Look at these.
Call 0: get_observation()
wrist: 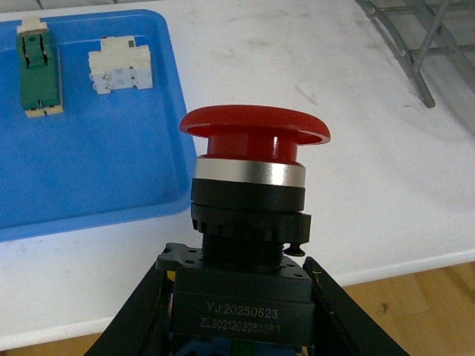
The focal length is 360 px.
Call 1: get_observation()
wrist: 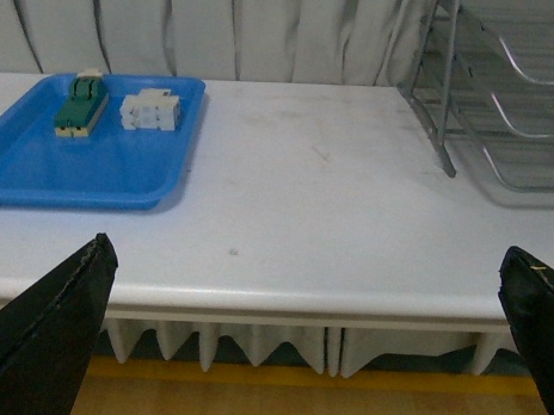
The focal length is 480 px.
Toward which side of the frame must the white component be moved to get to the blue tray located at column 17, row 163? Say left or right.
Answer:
Left
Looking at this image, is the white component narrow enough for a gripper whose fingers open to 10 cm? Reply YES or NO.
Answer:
YES
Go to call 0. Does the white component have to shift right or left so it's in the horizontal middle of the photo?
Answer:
Right
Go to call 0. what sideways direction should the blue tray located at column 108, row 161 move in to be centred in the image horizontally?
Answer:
Right
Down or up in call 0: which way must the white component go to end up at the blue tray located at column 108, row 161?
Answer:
Down
